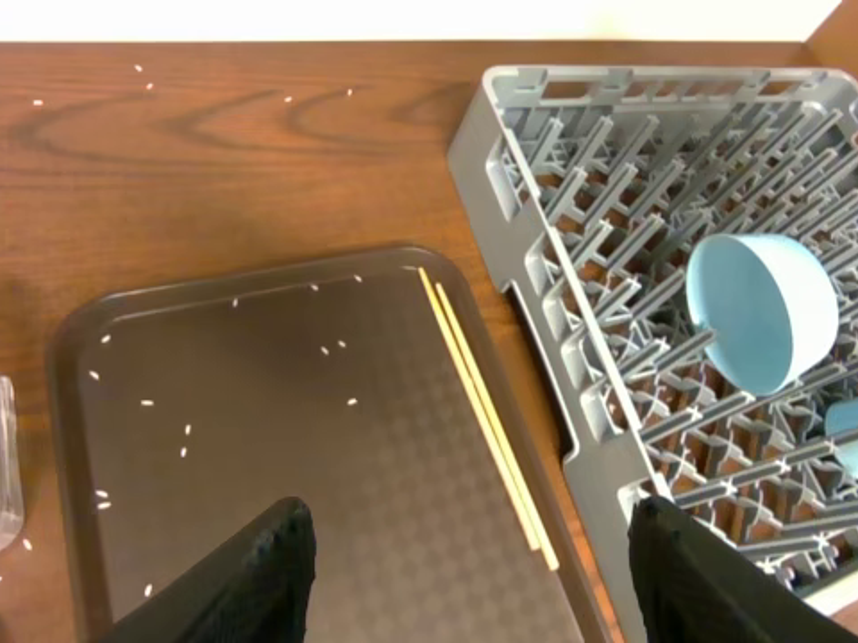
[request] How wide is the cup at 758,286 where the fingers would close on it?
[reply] Approx. 10.0 cm
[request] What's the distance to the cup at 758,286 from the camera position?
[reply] Approx. 38.0 cm
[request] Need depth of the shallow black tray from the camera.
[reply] Approx. 39.2 cm
